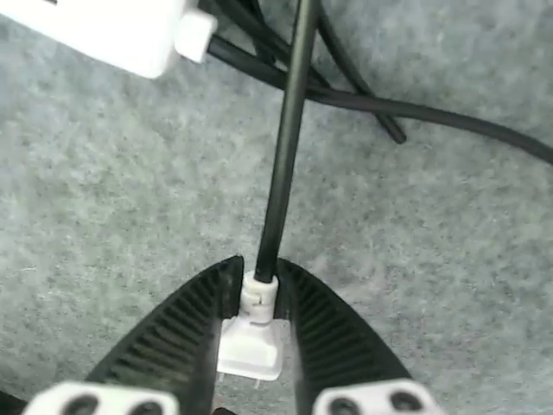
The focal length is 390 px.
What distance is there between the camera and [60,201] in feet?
0.462

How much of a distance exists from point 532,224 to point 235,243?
0.106 m

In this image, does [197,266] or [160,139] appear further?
[197,266]

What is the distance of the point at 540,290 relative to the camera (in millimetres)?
151

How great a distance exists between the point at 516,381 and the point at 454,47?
15.4 centimetres

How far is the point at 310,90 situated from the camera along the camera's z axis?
106mm

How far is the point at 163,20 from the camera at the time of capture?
9.1 centimetres

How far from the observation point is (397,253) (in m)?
0.145

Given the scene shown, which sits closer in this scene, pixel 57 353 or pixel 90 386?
pixel 90 386

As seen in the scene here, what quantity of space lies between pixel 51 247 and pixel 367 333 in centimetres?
12.6

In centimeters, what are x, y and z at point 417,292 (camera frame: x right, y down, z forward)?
(5.3, 3.4, 15.4)

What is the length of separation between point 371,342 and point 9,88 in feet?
0.424

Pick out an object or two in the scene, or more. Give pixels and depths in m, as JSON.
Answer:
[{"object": "white two-prong plug", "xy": [250, 348], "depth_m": 0.128}, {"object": "grey mat", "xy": [104, 199], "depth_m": 0.140}]

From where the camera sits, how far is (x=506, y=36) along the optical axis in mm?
106

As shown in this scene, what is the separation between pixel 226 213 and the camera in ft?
0.460

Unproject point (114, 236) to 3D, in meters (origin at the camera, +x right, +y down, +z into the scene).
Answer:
(-0.064, 0.011, 0.148)

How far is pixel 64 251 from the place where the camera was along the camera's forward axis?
0.501 ft

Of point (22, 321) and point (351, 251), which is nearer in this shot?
point (351, 251)
